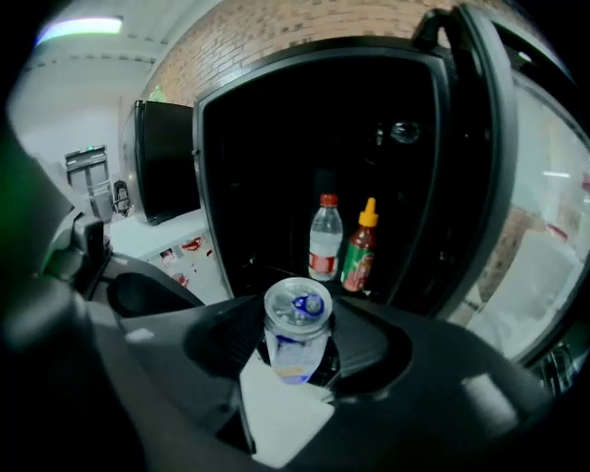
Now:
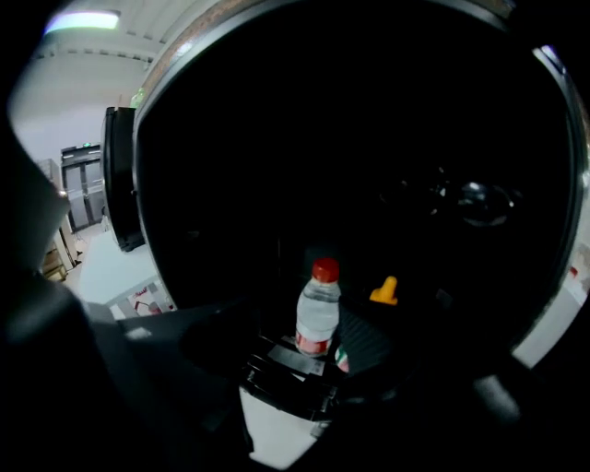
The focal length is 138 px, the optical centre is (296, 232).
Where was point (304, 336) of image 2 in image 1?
[316, 254]
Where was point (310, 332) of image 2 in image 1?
[321, 248]
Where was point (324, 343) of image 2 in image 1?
[332, 260]
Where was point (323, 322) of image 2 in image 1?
[330, 239]
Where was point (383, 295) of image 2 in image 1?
[367, 211]
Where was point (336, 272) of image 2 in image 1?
[336, 199]
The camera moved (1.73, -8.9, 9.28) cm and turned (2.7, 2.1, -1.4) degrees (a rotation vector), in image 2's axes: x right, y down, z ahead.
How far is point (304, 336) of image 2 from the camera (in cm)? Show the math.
Match in image 1: (316, 254)
Lens distortion: too large to triangulate
Depth by eye: about 16.7 cm
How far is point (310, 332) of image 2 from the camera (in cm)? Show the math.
Match in image 1: (321, 248)
Lens distortion: too large to triangulate
Depth by eye: about 16.0 cm
